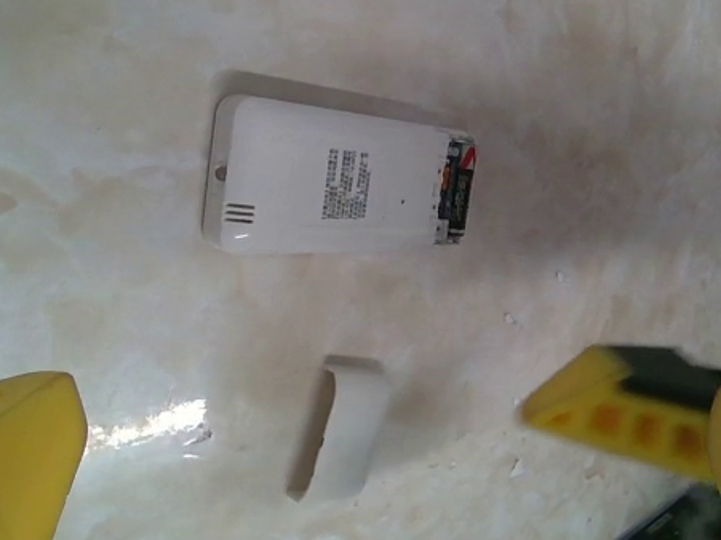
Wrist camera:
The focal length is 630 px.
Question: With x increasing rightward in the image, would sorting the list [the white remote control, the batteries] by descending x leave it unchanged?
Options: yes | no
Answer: no

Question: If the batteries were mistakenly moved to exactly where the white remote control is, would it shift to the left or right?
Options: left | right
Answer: left

